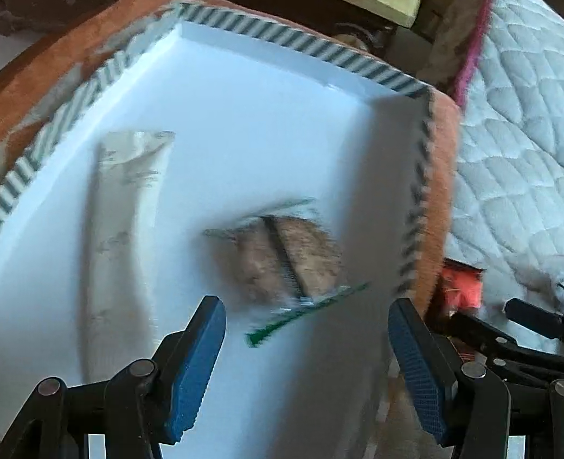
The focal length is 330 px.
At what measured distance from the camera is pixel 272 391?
153 mm

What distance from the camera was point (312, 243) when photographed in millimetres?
169

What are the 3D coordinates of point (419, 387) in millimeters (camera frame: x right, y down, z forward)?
(36, 42, 77)

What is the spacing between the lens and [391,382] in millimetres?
131

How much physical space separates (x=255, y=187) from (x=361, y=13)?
1.279 ft

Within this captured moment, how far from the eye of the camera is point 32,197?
16.3cm

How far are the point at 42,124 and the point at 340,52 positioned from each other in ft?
0.796

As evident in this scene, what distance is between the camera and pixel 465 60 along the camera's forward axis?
35.6 cm

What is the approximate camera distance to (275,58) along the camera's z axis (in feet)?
0.814

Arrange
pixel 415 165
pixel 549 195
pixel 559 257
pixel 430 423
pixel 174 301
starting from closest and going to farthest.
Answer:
pixel 430 423 → pixel 174 301 → pixel 415 165 → pixel 559 257 → pixel 549 195

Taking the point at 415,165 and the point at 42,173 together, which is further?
the point at 415,165

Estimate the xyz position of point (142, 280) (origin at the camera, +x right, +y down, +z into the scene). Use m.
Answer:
(-0.068, 0.025, 0.150)

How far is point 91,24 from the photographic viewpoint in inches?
9.90

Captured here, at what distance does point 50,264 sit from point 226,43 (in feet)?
0.703

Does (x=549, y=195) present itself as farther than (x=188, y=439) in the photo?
Yes

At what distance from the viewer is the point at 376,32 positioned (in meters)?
0.446

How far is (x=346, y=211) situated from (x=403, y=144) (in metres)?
0.079
